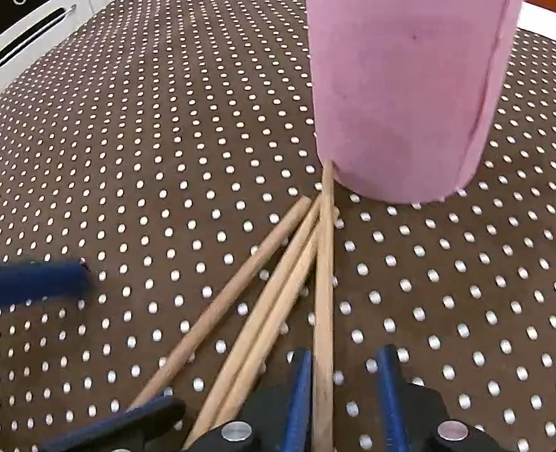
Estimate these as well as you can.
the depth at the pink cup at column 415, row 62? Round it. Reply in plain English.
It's about 11 centimeters away.
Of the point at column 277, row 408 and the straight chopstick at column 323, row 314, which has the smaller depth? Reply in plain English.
Closer: the point at column 277, row 408
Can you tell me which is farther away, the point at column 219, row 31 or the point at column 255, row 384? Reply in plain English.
It would be the point at column 219, row 31.
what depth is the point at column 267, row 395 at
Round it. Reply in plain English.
Close to 9 centimeters.
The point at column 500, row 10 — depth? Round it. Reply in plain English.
Maybe 9 centimeters.
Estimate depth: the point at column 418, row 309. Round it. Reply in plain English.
Estimated at 14 centimeters.
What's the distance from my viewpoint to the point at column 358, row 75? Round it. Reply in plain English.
Looks like 13 centimeters.
